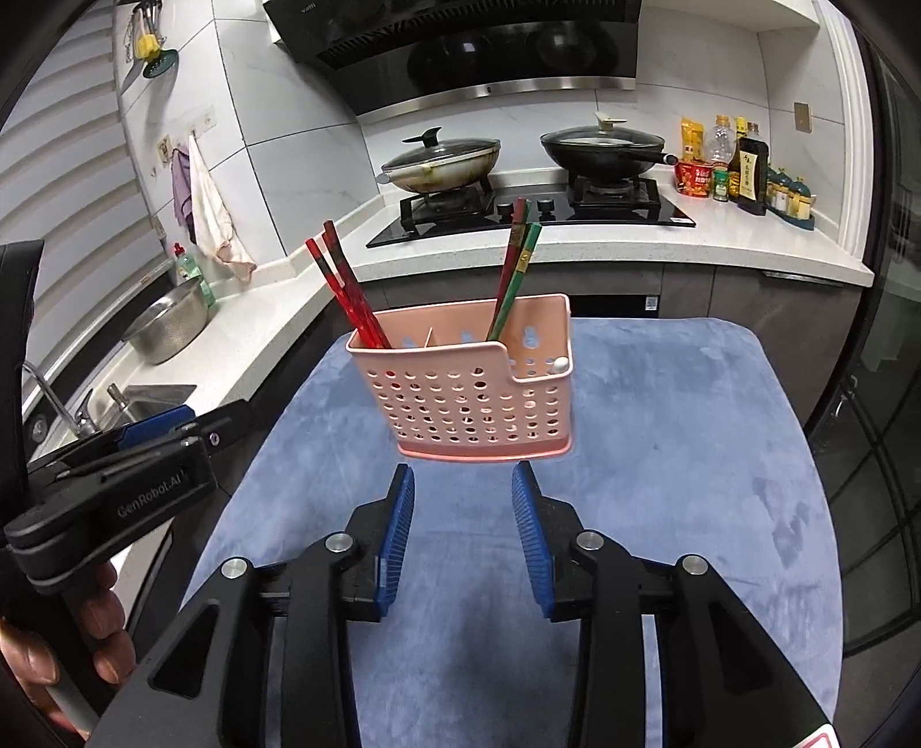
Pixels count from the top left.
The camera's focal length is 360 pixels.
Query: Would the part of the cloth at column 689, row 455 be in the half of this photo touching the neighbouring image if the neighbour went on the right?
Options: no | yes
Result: yes
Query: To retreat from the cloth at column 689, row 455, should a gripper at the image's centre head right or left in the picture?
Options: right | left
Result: left
